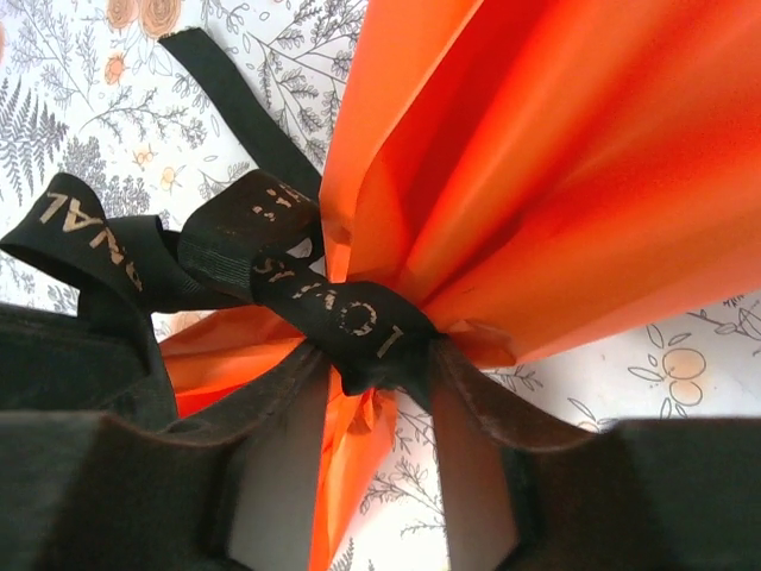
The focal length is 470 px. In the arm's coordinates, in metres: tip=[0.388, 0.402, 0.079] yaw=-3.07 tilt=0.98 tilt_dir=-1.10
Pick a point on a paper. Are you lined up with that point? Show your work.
Paper: at (93, 95)
Going straight down, the gripper lands at: (377, 343)
Gap right in the image ≈ -0.260 m
Gap up in the image ≈ 0.150 m
Image right, in the arm's axes = (cos(yaw), sin(yaw)) = (cos(-3.07), sin(-3.07)) = (-0.997, -0.072)
Image up, in the arm's axes = (-sin(yaw), cos(yaw)) = (0.072, -0.997)
Move = gap right × image right + gap up × image up = -0.260 × (-0.997, -0.072) + 0.150 × (0.072, -0.997) = (0.270, -0.131) m
Target = tip + move = (0.388, 0.402) + (0.270, -0.131) = (0.658, 0.271) m
Distance to move = √(0.270² + (-0.131)²) = 0.300 m
Lined up (within 0.02 m)? 0.300 ≥ 0.02, so no
